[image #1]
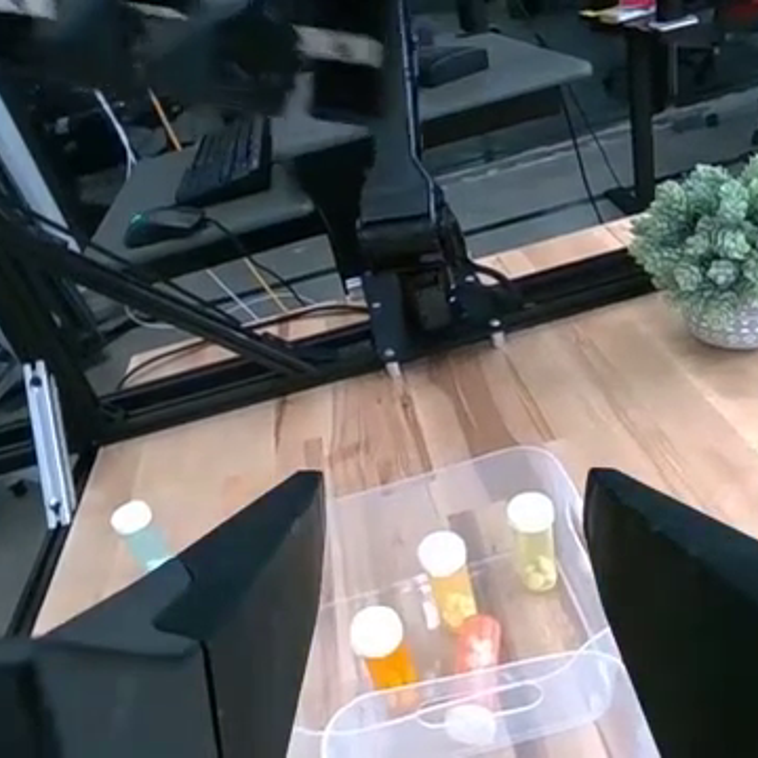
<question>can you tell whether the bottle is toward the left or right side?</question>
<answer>right</answer>
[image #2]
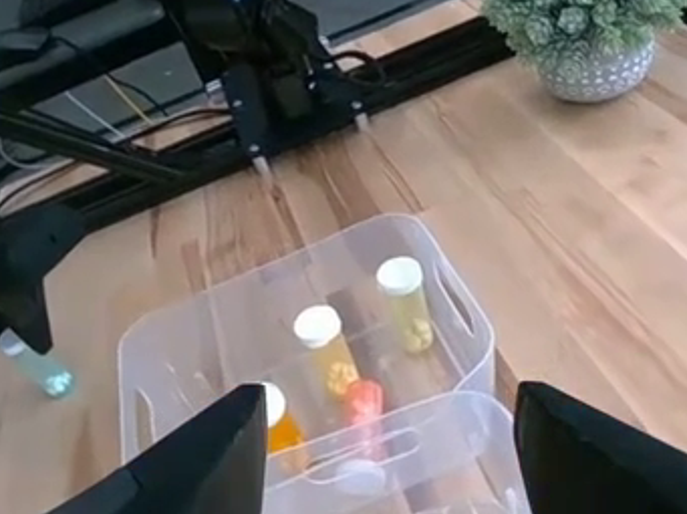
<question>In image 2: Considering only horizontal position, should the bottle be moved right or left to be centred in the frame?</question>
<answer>right</answer>
